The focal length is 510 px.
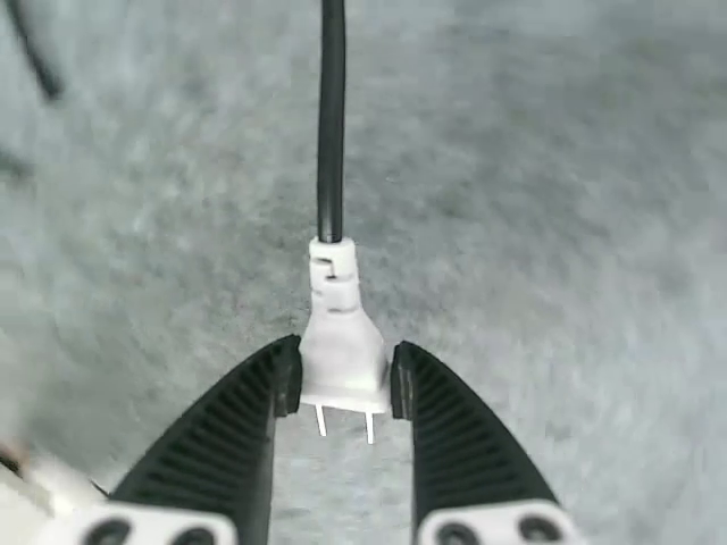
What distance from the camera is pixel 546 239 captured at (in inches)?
6.23

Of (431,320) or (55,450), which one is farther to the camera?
(55,450)

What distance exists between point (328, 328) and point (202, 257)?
7.9 centimetres

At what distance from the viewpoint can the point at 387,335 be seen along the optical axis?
0.183 meters

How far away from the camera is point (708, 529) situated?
21.2 cm

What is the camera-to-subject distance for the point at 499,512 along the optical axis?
0.254 feet

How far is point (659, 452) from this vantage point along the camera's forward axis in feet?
0.640

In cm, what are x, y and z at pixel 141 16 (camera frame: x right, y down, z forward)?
(-6.4, -7.0, 14.0)

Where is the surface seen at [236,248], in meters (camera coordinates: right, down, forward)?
(-0.047, -0.008, 0.172)

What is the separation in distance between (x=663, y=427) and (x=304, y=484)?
0.482 ft

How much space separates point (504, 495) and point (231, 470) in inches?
1.78

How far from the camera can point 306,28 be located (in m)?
0.136

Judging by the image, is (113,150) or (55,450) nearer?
(113,150)

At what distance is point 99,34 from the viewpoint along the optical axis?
0.144 meters

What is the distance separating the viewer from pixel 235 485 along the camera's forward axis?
3.34 inches

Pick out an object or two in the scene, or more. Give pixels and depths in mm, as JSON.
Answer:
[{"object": "white plug", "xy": [341, 346], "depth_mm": 118}]

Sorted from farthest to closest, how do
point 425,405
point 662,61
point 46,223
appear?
point 46,223
point 662,61
point 425,405

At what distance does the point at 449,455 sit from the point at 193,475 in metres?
0.043
